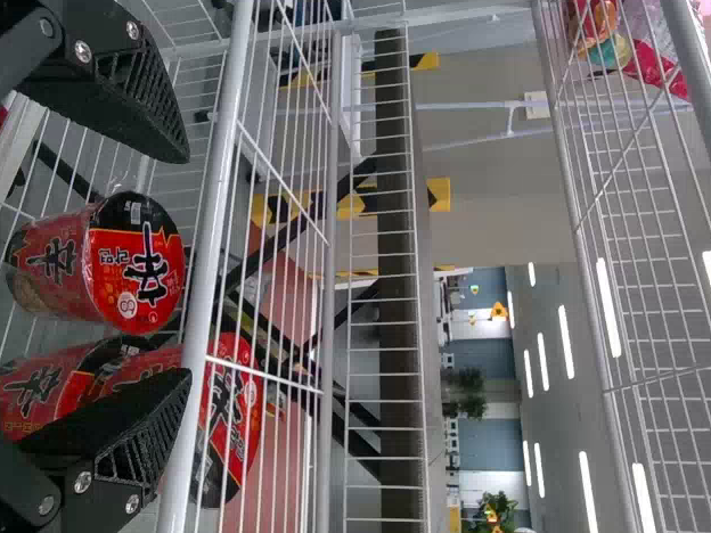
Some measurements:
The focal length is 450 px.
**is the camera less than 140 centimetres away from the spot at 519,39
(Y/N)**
N

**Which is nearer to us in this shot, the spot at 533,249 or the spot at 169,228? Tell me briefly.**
Looks like the spot at 169,228.

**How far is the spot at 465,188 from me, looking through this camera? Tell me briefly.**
Close to 161 centimetres.

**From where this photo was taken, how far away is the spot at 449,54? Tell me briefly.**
Estimated at 186 centimetres.

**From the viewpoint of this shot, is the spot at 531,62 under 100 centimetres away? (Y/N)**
N

